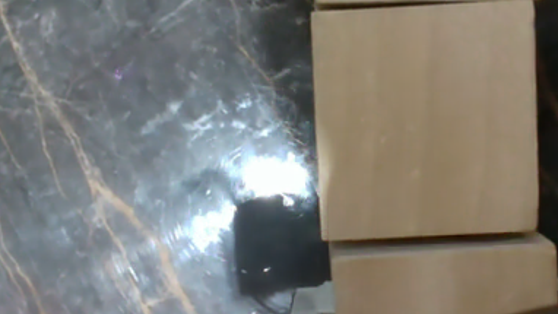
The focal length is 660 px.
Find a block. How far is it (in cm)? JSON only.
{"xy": [424, 66], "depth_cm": 17.0}
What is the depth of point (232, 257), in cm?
23.2
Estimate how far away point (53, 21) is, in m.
0.225
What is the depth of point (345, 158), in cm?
17.1
